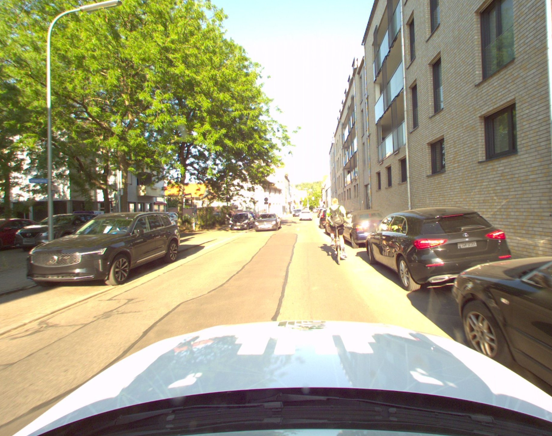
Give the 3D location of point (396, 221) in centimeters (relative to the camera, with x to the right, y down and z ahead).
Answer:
(259, 7, 607)

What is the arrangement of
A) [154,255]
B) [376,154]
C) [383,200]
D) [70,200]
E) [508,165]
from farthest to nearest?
1. [70,200]
2. [376,154]
3. [383,200]
4. [154,255]
5. [508,165]

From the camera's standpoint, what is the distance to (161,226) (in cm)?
1011

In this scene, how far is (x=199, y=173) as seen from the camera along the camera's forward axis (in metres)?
27.6

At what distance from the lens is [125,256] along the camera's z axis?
25.7 feet

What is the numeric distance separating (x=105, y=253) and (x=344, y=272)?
5.63 meters

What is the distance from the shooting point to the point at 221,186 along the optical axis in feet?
102

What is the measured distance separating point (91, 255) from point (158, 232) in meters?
2.67

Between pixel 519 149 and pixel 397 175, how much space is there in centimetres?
872

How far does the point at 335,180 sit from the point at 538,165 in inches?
1949

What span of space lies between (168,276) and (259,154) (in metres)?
14.9

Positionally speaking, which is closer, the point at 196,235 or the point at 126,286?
the point at 126,286

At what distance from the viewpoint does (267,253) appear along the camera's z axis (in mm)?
10761

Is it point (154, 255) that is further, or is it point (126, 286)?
point (154, 255)

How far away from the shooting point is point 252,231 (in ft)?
78.3

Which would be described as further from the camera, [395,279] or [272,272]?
[272,272]

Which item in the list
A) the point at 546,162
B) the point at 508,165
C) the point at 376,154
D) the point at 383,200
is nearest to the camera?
the point at 546,162

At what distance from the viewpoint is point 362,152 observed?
25.0 metres

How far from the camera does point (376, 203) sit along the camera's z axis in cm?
2029

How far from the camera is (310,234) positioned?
1864cm

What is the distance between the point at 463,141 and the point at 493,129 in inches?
35.9

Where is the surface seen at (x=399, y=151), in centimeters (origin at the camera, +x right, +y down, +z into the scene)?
(626, -333, 1429)

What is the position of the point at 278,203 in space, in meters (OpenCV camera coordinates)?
(0.88, -3.55, 73.32)
